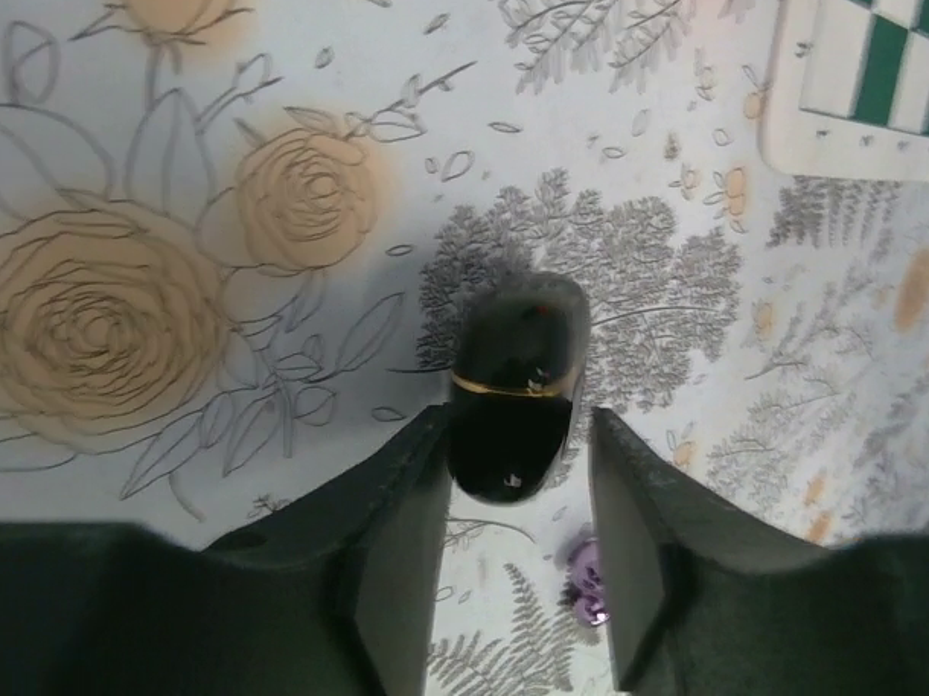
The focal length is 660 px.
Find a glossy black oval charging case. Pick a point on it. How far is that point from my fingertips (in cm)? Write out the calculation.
Where the fingertips would meet: at (517, 420), depth ≈ 14.9 cm
Glossy black oval charging case: at (526, 334), depth ≈ 12.9 cm
Forward = object depth − fingertip depth = 12.9 − 14.9 = -2.0 cm
Right of the fingertips ≈ 0.2 cm
Down from the fingertips ≈ -1.9 cm
Straight-line distance = √(forward² + right² + down²) = √((-2.0)² + 0.2² + (-1.9)²) = 2.8 cm
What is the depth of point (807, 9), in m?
0.21
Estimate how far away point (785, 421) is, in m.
0.29
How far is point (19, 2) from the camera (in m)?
0.09
